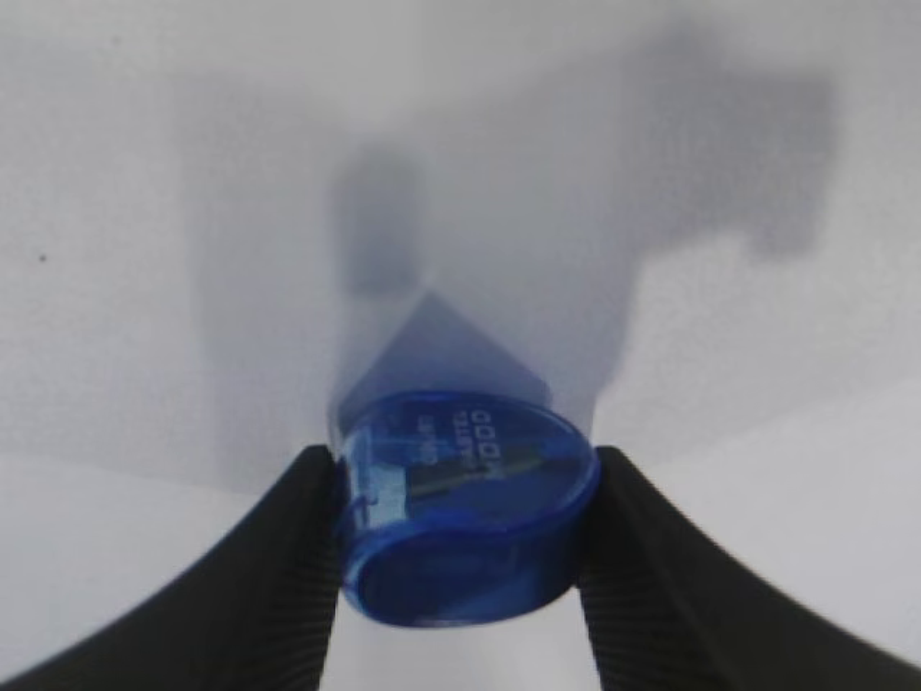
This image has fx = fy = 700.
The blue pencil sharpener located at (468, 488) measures 3.4 cm across.
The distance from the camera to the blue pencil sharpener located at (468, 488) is 10.0 cm.
